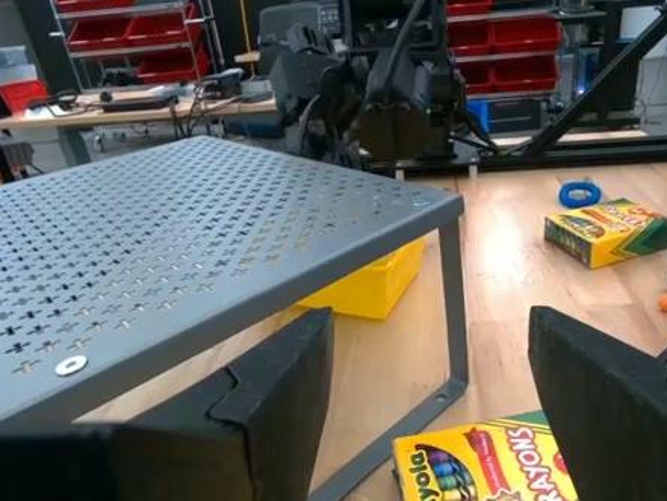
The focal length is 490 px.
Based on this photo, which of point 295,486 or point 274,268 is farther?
point 274,268

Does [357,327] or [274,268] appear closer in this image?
[274,268]

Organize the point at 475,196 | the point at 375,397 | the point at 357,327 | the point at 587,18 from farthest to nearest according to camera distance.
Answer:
the point at 587,18, the point at 475,196, the point at 357,327, the point at 375,397

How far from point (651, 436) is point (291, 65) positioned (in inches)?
16.96

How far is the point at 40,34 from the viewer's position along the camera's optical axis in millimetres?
4109

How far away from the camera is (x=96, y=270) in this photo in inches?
9.24

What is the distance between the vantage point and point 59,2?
3784mm

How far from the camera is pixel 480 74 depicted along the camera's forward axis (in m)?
3.760

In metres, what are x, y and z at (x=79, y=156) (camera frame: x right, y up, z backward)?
(-1.217, 0.455, -2.510)

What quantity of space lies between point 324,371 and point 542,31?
4.132 metres

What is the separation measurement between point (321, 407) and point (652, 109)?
3.936 m

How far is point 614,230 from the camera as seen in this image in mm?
429

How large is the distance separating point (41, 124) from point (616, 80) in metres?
2.163

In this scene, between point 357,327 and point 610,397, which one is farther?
point 357,327

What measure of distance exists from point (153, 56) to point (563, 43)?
3.095 metres

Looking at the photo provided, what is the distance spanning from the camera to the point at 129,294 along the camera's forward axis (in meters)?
0.210

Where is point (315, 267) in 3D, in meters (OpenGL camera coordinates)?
(-0.007, -0.007, -0.207)

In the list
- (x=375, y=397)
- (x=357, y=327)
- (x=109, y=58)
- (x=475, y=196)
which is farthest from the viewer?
(x=109, y=58)

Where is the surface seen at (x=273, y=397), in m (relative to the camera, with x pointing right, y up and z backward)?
(-0.008, -0.021, -0.070)

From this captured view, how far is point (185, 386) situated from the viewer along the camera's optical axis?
1.212 ft

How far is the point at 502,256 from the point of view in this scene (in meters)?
0.470

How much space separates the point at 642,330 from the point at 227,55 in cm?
425.1

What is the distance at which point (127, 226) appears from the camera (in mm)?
280
